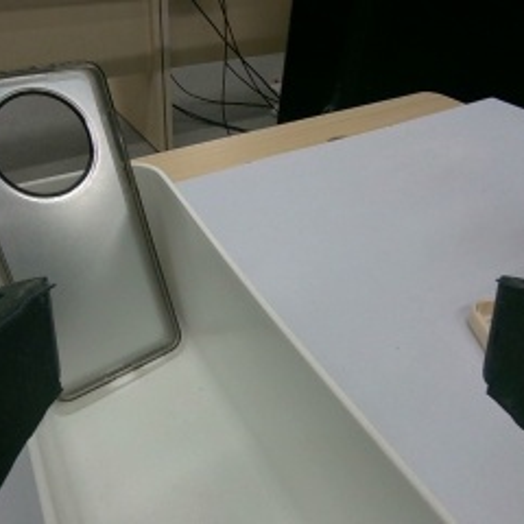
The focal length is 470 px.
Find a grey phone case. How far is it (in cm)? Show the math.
Location: (70, 230)
Endpoints: (18, 74), (116, 375)
Apparent size = √((116 - 18)² + (375 - 74)²) = 317 px
Real size ≈ 16.2 cm
Depth = focal length · real size / apparent size = 470 · 16.2 / 317 = 24.0 cm
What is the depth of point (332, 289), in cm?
33.6
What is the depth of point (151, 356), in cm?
27.0
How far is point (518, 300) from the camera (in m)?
0.085
